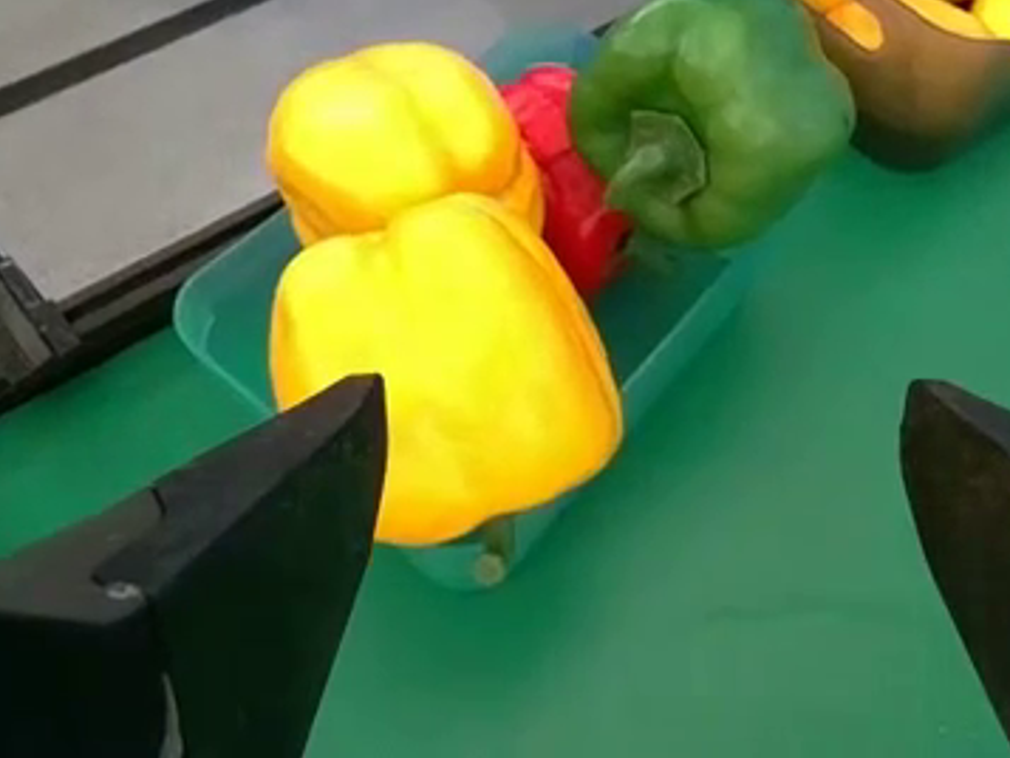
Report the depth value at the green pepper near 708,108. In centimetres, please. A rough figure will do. 25 cm
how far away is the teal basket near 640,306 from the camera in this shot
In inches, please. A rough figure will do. 14 in
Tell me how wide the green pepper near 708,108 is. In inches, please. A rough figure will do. 3 in
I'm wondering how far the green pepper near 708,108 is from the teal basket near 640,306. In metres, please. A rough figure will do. 0.12 m
